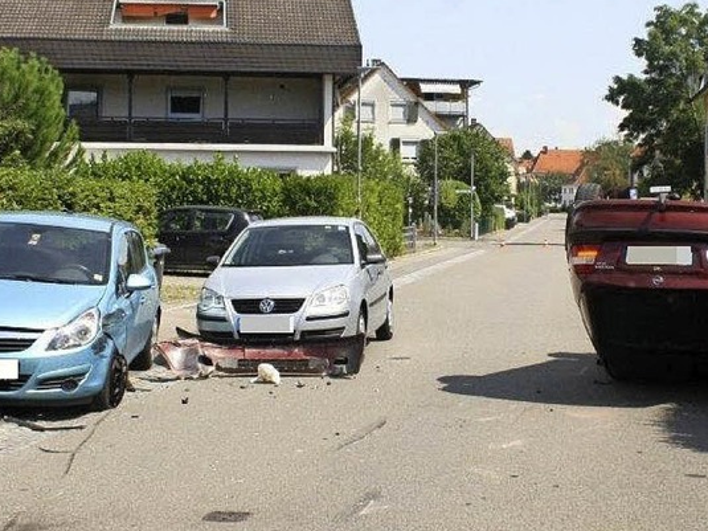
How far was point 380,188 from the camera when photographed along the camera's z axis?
41.4 m

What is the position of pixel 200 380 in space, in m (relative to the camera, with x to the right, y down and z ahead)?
(-1.46, 1.10, 11.96)

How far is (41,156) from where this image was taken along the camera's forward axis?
29.6 m

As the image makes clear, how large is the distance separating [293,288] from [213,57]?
32374 mm

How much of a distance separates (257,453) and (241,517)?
1785 millimetres

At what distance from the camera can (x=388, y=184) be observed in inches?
1738

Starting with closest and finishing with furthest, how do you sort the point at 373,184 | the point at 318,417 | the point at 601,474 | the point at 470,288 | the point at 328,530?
the point at 328,530 → the point at 601,474 → the point at 318,417 → the point at 470,288 → the point at 373,184

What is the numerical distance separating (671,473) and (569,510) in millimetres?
1262

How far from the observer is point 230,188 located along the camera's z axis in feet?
112

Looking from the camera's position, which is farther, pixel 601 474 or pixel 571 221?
pixel 571 221

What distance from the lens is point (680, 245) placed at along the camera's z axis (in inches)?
385

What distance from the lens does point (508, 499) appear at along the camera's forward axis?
689 cm

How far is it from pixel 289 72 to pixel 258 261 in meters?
30.6

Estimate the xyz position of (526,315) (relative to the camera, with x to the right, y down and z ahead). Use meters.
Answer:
(2.62, 0.77, 19.02)

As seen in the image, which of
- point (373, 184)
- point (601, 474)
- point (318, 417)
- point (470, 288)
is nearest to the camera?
point (601, 474)

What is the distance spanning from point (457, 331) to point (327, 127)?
2960cm

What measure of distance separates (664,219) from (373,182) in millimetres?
31092

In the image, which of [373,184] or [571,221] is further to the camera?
[373,184]

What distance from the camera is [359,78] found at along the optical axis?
145 ft

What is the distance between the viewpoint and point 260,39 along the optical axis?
44527 mm

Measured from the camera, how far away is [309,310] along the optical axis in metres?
12.5

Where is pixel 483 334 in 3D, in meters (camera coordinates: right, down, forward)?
(1.68, 0.89, 16.18)

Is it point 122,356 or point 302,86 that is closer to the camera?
point 122,356
